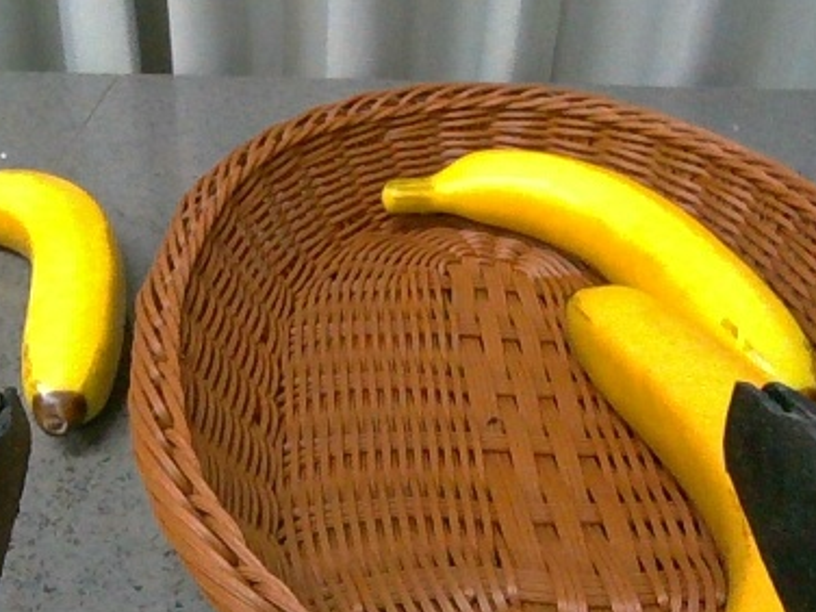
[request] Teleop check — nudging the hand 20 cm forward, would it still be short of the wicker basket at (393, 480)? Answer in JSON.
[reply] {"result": false}
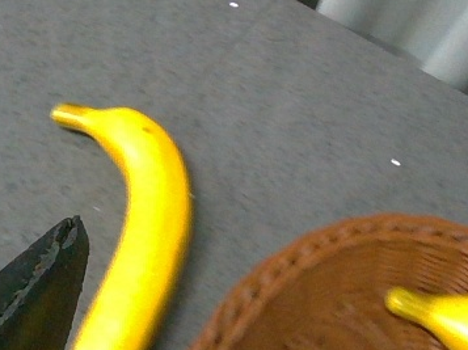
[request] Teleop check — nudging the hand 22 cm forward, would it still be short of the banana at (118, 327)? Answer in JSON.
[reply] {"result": false}
